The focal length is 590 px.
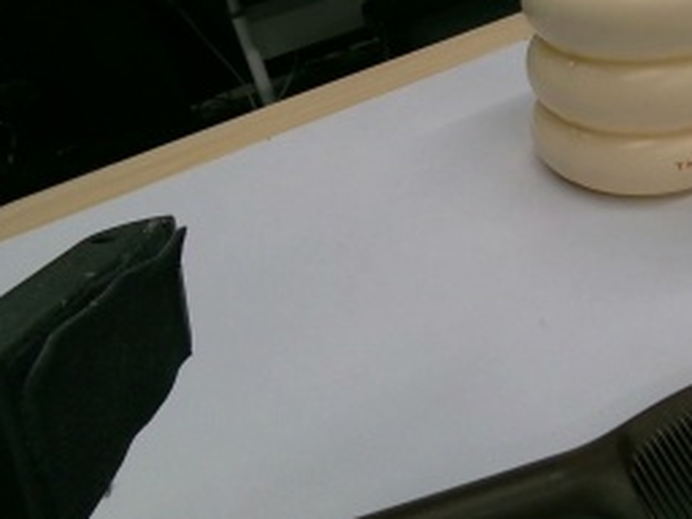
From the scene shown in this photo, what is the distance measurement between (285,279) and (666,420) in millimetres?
166

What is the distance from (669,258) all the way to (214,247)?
0.695 feet

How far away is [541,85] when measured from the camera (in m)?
0.245

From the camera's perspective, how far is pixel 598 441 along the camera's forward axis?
0.158 metres

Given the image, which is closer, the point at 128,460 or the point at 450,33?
the point at 128,460

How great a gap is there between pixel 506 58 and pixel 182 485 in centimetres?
33.0

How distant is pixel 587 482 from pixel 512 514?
22mm

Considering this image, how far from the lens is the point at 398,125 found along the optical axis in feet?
1.167

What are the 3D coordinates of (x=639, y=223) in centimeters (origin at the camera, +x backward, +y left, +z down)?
(-23.4, -12.4, -1.5)

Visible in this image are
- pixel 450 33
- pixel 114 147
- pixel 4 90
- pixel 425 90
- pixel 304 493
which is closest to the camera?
pixel 304 493

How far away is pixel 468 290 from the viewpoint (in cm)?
22.9

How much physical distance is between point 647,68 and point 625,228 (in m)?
0.065

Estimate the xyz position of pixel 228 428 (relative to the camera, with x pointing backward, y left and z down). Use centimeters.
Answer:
(-21.4, 4.0, 5.9)

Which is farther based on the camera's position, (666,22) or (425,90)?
(425,90)

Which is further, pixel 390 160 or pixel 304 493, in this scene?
pixel 390 160

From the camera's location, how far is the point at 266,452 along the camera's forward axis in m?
0.201

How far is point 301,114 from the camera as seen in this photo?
0.447m

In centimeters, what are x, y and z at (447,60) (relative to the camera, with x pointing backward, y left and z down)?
(-45.7, -8.2, -16.0)

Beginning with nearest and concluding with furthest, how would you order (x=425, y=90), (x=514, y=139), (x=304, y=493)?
(x=304, y=493) < (x=514, y=139) < (x=425, y=90)

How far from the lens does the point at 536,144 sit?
0.276 metres

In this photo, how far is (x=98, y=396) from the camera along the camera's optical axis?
75 millimetres

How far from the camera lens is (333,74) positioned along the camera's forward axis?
205.0 cm

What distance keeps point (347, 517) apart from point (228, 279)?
0.451ft
